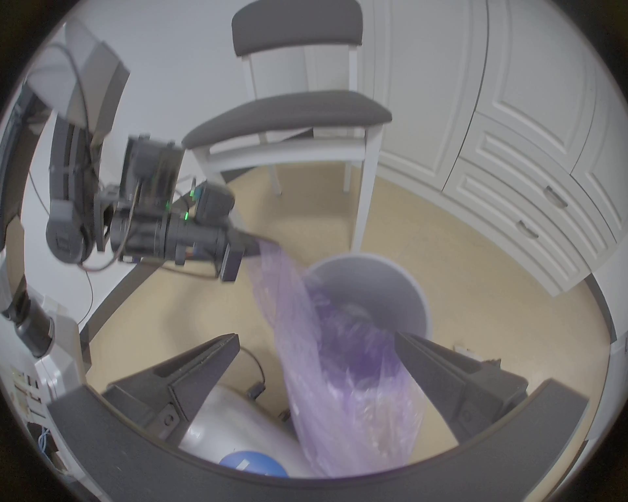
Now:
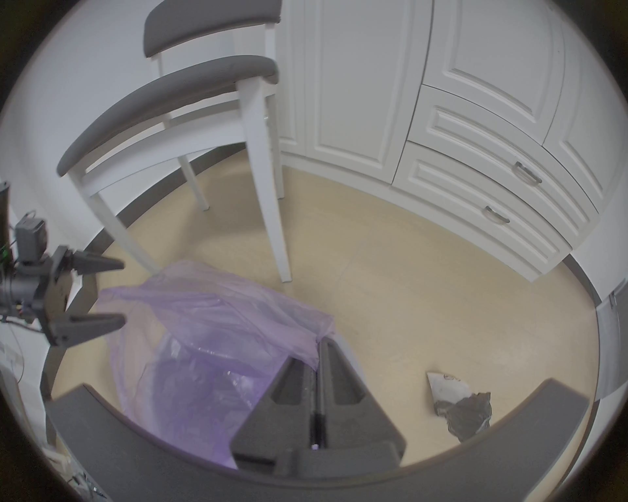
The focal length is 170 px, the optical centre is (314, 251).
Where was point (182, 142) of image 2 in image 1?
[321, 152]
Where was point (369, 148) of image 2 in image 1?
[426, 158]
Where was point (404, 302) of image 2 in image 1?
[441, 289]
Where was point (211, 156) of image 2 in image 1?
hidden
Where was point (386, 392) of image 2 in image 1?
hidden
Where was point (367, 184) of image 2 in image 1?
[420, 188]
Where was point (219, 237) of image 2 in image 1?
[295, 219]
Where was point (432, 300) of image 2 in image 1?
[464, 292]
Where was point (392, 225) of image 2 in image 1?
[438, 226]
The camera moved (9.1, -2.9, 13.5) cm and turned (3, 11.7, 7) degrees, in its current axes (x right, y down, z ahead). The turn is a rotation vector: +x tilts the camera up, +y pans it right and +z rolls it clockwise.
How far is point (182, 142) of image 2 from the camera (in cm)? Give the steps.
In image 1: (321, 152)
Lens distortion: too large to triangulate
Estimated depth ≈ 14.6 cm
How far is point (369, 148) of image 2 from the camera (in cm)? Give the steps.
In image 1: (426, 158)
Lens distortion: too large to triangulate
Estimated depth ≈ 54.2 cm
